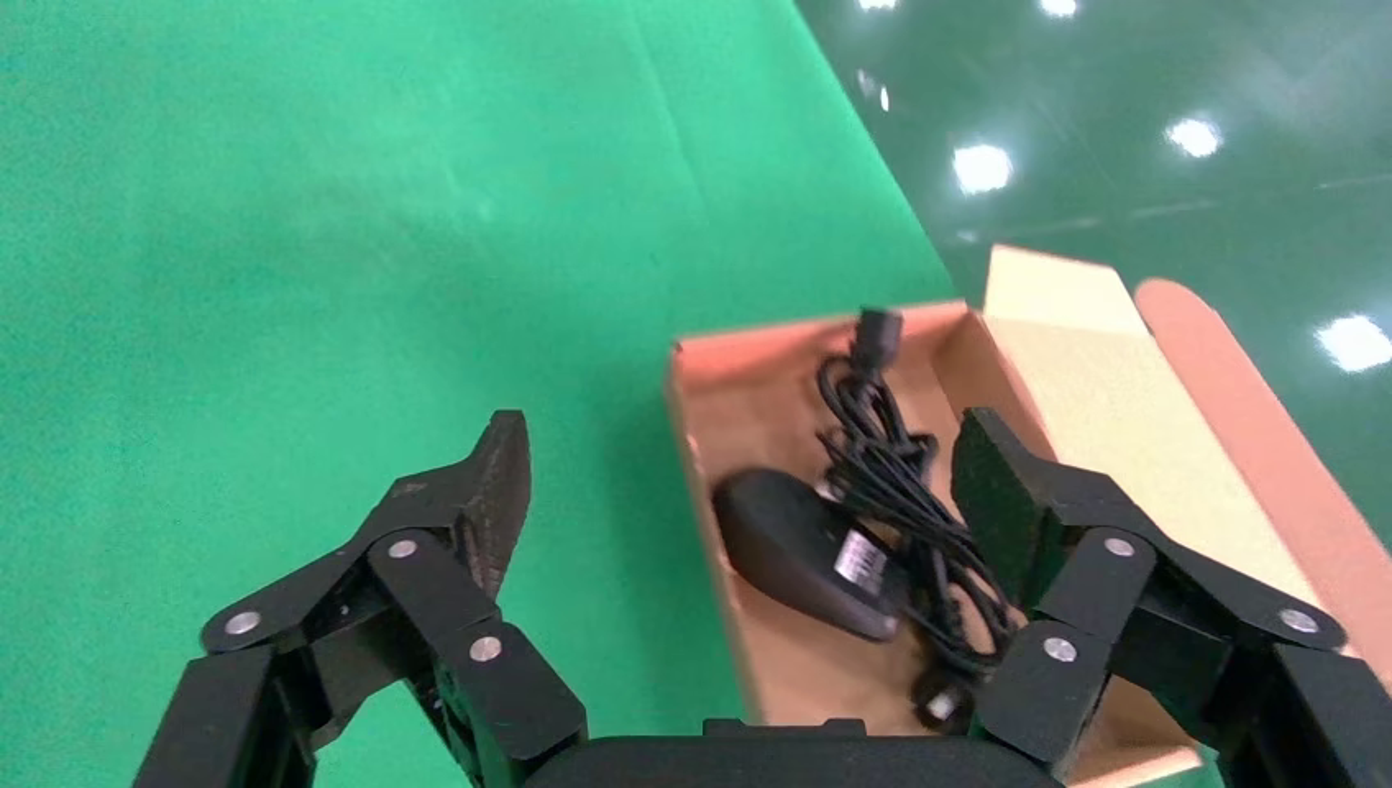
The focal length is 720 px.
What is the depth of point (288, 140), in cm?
44.5
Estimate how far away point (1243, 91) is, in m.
0.629
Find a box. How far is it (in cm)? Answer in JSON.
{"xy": [696, 445], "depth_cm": 37.1}
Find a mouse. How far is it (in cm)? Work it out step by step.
Location: (796, 550)
Edges: (715, 489), (900, 621)
Span in pixels = sqrt((900 - 715)^2 + (621 - 489)^2) = 227 px
Real span: about 10.1 cm
Distance from the camera = focal length * real span / span in pixels = 720 * 10.1 / 227 = 32.0 cm
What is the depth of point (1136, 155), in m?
0.558
